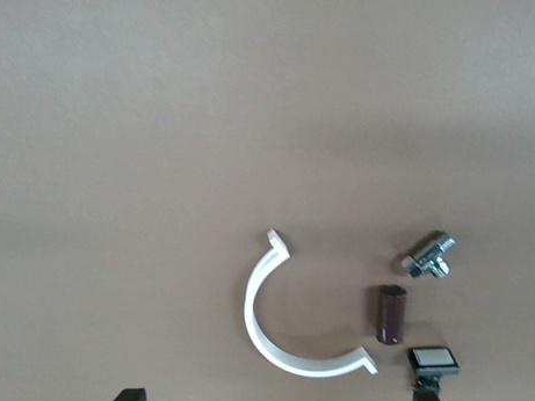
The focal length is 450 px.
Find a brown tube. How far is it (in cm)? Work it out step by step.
Location: (392, 296)
Edges: (388, 344), (393, 285)
Size in pixels = sqrt((393 - 388)^2 + (344 - 285)^2) = 59 px
Real size: about 6.6 cm
Distance from the camera = focal length * real size / size in pixels = 450 * 6.6 / 59 = 50.3 cm
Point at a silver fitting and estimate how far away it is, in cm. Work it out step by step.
Location: (426, 259)
Edges: (412, 276), (454, 243)
Size in pixels = sqrt((454 - 412)^2 + (276 - 243)^2) = 53 px
Real size: about 5.6 cm
Distance from the camera = focal length * real size / size in pixels = 450 * 5.6 / 53 = 47.5 cm
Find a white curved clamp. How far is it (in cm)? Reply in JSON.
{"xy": [354, 359], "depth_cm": 50.7}
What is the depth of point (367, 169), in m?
0.455
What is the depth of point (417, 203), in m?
0.470
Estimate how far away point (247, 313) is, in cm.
47.2
